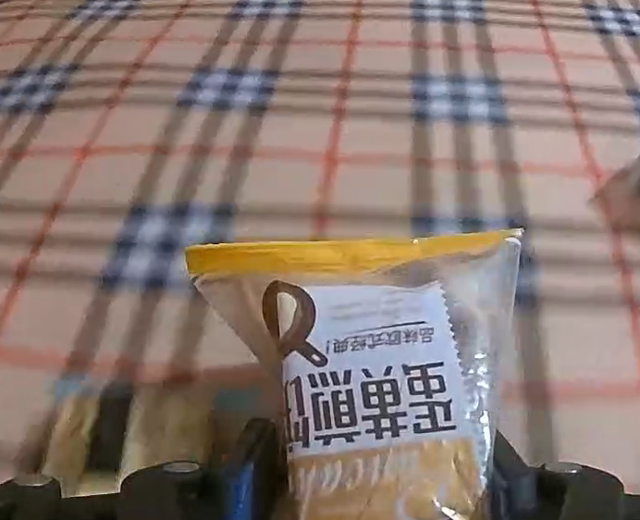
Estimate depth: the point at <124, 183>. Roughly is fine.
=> The point at <124, 183> sits about 25 cm away.
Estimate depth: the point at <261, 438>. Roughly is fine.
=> The point at <261, 438> sits about 12 cm away.
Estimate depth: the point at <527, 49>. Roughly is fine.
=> The point at <527, 49> sits about 32 cm away.
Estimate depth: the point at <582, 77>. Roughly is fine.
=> The point at <582, 77> sits about 30 cm away.
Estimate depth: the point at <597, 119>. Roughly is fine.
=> The point at <597, 119> sits about 27 cm away.
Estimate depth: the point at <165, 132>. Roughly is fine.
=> The point at <165, 132> sits about 27 cm away.
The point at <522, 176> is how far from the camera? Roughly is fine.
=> 24 cm or so.
